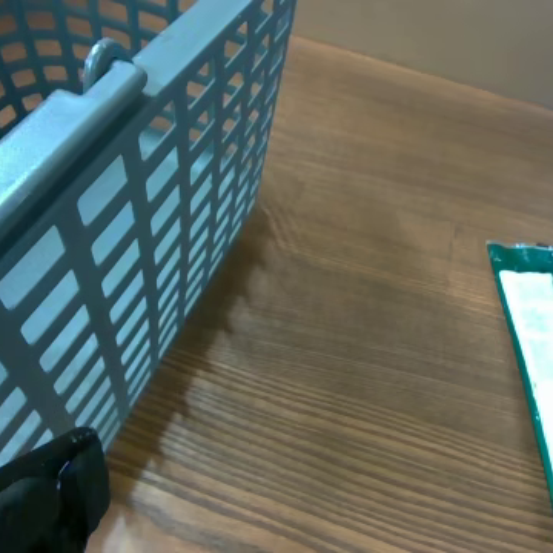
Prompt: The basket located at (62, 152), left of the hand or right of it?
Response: Should be left.

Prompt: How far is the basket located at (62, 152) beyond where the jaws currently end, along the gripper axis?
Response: I'd say 2.4 inches.

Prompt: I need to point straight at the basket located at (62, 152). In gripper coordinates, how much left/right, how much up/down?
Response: It's 2.9 inches to the left and 1.7 inches up in the gripper's frame.

